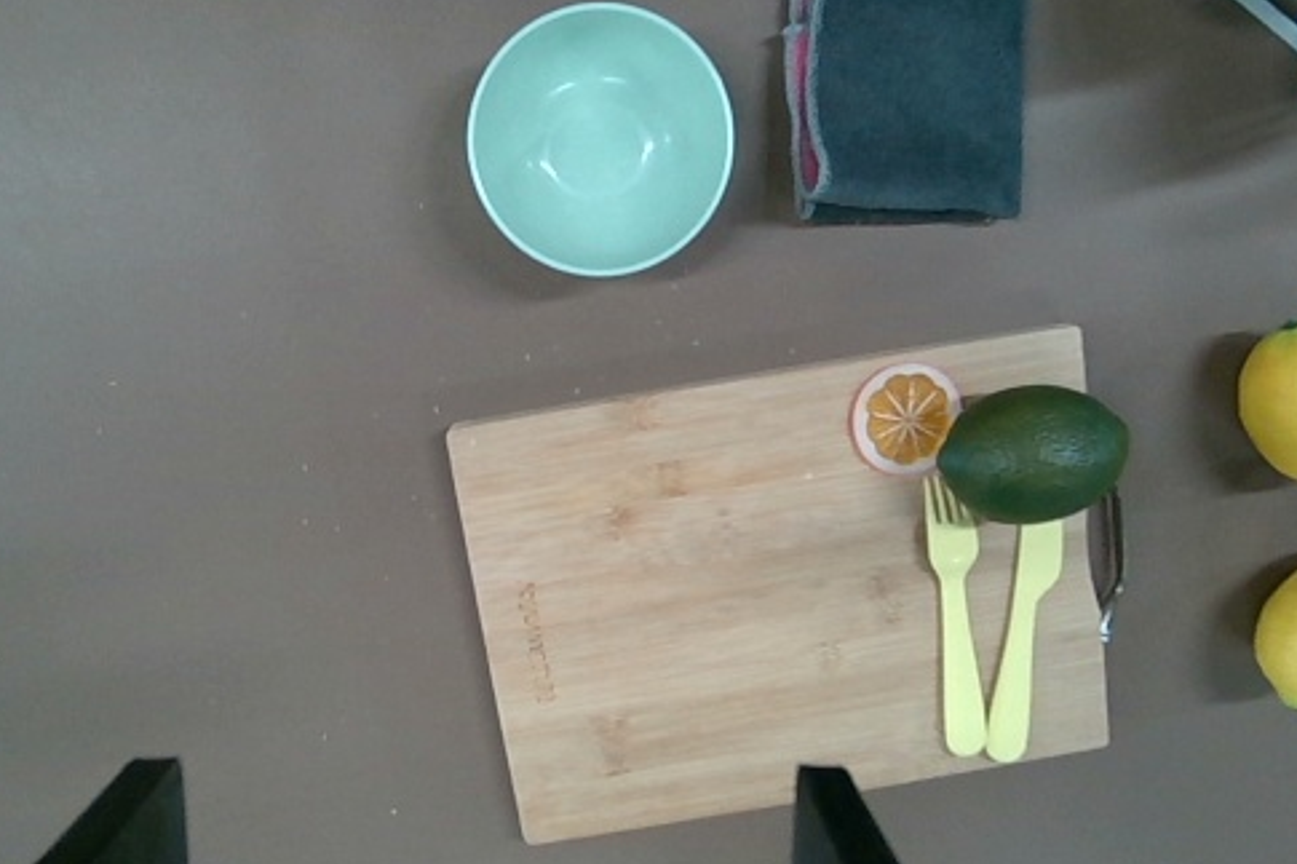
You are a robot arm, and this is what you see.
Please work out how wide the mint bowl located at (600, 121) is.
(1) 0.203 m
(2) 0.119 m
2
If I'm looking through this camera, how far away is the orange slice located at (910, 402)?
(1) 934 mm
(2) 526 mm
2
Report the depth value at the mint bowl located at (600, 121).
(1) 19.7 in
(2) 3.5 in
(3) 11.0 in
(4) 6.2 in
1
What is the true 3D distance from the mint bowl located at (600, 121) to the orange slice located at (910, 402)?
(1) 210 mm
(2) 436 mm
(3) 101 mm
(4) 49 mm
1
